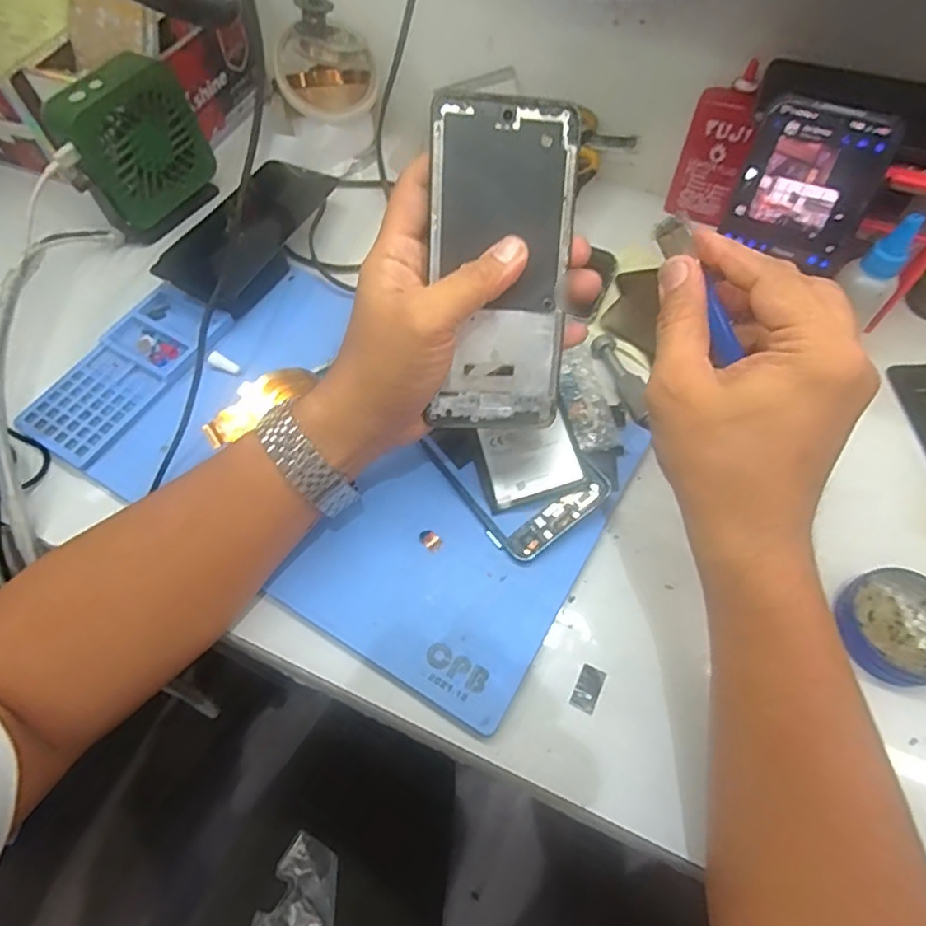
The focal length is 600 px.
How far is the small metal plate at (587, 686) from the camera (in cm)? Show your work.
Edge pixels: (596, 667), (579, 709)
True size ≈ 2.5 cm
Size in pixels = sqrt((596 - 579)^2 + (709 - 667)^2) = 45 px
Depth = focal length * true size / size in pixels = 600 * 2.5 / 45 = 33.3 cm
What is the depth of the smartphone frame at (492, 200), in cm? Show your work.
Edge pixels: (507, 94), (496, 425)
True size ≈ 17.3 cm
Size in pixels = sqrt((507 - 496)^2 + (425 - 94)^2) = 331 px
Depth = focal length * true size / size in pixels = 600 * 17.3 / 331 = 31.4 cm
